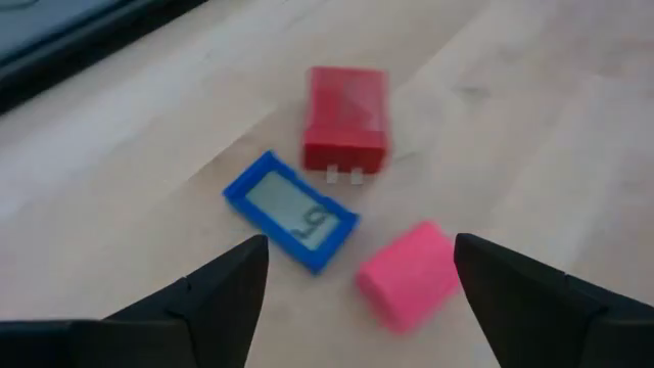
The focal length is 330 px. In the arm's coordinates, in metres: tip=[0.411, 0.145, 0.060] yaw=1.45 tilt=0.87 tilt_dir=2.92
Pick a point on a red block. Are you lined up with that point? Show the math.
Red block: pixel (347, 117)
Where the gripper would land, going straight down: (337, 287)
Error right in the image ≈ 0.003 m
Error up in the image ≈ 0.082 m
Image right, in the arm's axes = (cos(yaw), sin(yaw)) = (cos(1.45), sin(1.45)) = (0.121, 0.993)
Image up, in the arm's axes = (-sin(yaw), cos(yaw)) = (-0.993, 0.121)
Move = error right · image right + error up · image up = 0.003 · (0.121, 0.993) + 0.082 · (-0.993, 0.121) = (-0.081, 0.013) m
Goal = tip + move = (0.411, 0.145) + (-0.081, 0.013) = (0.330, 0.158) m
Distance to move = √((-0.081)² + 0.013²) = 0.082 m
Lined up (within 0.02 m)? 0.082 ≥ 0.02, so no
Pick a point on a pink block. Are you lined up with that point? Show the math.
Pink block: pixel (410, 275)
Where the gripper would land, going straight down: (337, 287)
Error right in the image ≈ 0.026 m
Error up in the image ≈ -0.002 m
Image right, in the arm's axes = (cos(yaw), sin(yaw)) = (cos(1.45), sin(1.45)) = (0.121, 0.993)
Image up, in the arm's axes = (-sin(yaw), cos(yaw)) = (-0.993, 0.121)
Move = error right · image right + error up · image up = 0.026 · (0.121, 0.993) + (-0.002) · (-0.993, 0.121) = (0.005, 0.026) m
Goal = tip + move = (0.411, 0.145) + (0.005, 0.026) = (0.416, 0.171) m
Distance to move = √(0.005² + 0.026²) = 0.026 m
Lined up (within 0.02 m)? 0.026 ≥ 0.02, so no
